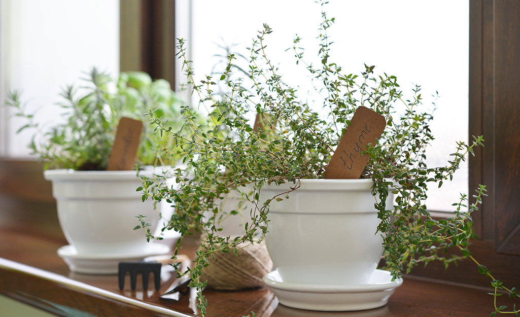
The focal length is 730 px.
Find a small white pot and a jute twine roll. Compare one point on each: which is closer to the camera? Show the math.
Small white pot: pixel (324, 231), depth ≈ 67.8 cm
Jute twine roll: pixel (238, 269), depth ≈ 79.4 cm
Comparison: 67.8 < 79.4
Closer to the camera: small white pot
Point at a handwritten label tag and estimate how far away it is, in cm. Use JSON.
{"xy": [355, 144], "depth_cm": 67.6}
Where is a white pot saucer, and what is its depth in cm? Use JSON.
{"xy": [334, 293], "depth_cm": 68.6}
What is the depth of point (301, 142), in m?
0.687
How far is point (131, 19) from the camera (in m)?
1.346
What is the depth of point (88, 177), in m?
0.895
